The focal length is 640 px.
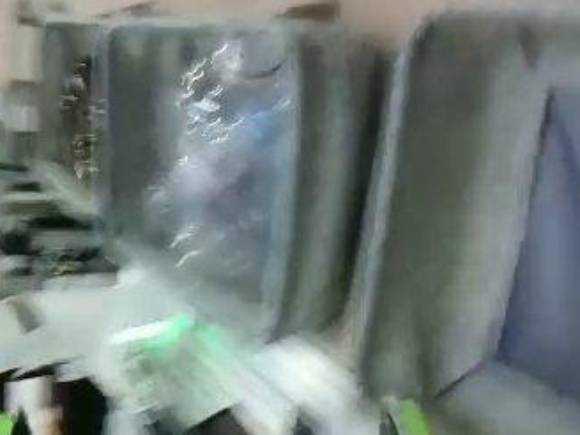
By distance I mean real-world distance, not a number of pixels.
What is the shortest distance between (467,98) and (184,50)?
34.5 cm

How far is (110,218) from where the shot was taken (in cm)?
62.9

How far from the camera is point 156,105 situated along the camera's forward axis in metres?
0.631

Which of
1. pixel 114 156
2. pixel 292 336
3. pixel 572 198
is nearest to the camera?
pixel 572 198

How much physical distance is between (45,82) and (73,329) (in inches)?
14.57

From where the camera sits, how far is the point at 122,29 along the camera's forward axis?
56.8 centimetres

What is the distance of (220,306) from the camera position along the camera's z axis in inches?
19.46

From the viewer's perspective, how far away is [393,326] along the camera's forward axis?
36.0 centimetres

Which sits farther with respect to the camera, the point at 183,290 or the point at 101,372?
the point at 101,372

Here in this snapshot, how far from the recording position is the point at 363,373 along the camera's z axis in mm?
351

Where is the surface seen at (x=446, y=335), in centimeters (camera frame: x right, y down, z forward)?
(9.7, 7.0, 38.1)

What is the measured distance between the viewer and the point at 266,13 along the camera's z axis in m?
0.558

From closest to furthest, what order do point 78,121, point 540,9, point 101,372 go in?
point 540,9 → point 78,121 → point 101,372

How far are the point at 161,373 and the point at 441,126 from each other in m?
0.753

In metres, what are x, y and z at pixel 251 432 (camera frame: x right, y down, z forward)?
(-0.040, 0.247, 0.713)

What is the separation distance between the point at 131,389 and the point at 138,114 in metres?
0.524

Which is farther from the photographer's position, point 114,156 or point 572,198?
point 114,156

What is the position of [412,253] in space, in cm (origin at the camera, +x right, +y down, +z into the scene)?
(6.9, 2.0, 35.7)

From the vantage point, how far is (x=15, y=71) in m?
2.151

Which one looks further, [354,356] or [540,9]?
[354,356]

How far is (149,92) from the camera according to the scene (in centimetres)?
62.4

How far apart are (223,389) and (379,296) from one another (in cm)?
58.9

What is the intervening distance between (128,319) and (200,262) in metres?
0.419
